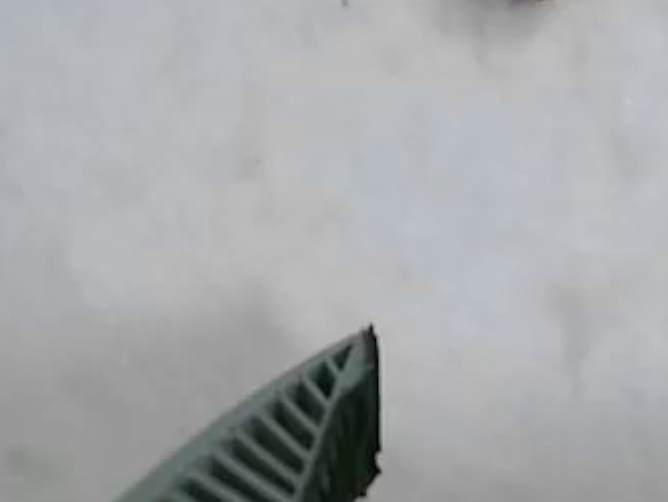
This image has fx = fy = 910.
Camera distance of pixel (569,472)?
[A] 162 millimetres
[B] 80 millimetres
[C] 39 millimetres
A
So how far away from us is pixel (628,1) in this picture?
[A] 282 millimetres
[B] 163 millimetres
B
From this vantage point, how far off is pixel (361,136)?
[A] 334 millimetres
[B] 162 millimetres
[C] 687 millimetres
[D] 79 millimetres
B
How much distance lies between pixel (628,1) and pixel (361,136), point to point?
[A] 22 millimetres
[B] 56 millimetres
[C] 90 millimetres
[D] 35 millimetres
B
